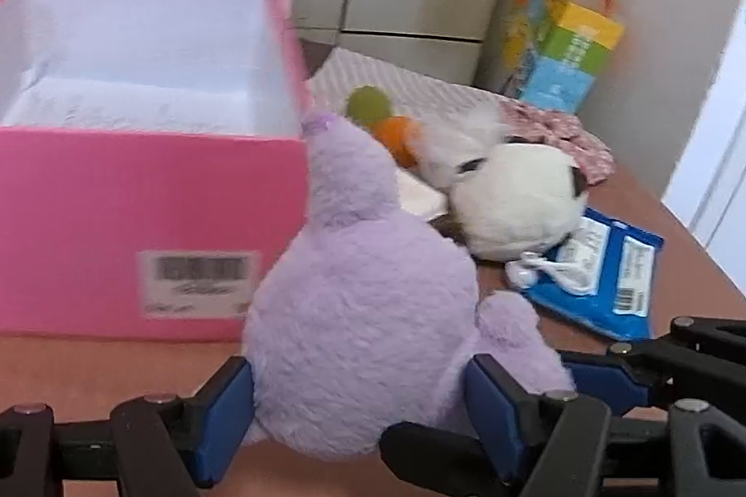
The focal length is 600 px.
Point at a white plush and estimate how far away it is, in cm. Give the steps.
Position in the image: (520, 201)
Edges: (495, 145), (541, 252)
Size in the image = √((541 − 495)² + (252 − 145)²) = 116 px
True size ≈ 7.1 cm
Distance from the camera = focal length × true size ÷ size in the image = 600 × 7.1 ÷ 116 = 36.7 cm
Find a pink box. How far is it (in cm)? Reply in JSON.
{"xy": [84, 157], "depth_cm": 19.9}
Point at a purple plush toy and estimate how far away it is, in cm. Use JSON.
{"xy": [364, 328], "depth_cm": 14.4}
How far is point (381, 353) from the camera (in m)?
0.143
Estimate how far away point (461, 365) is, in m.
0.148
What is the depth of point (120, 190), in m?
0.211
